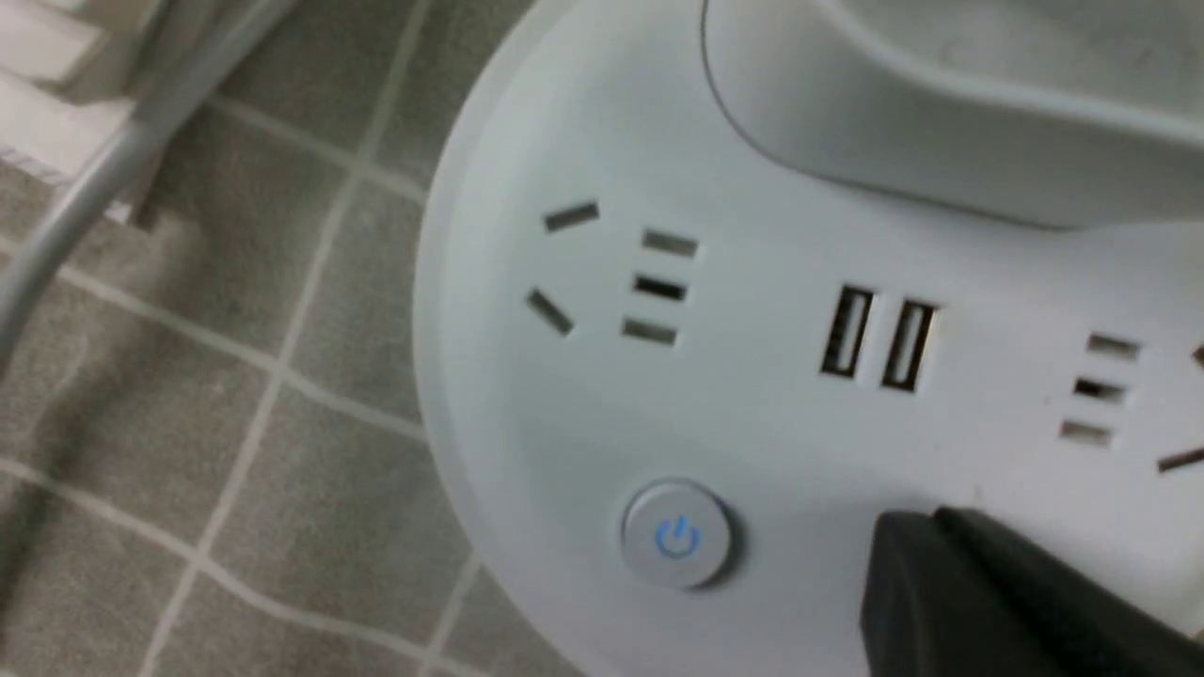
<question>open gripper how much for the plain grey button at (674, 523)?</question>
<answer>15mm</answer>
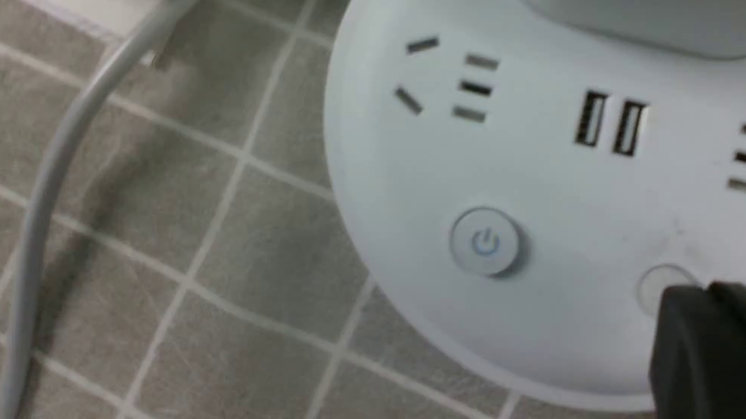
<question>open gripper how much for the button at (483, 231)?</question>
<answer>15mm</answer>
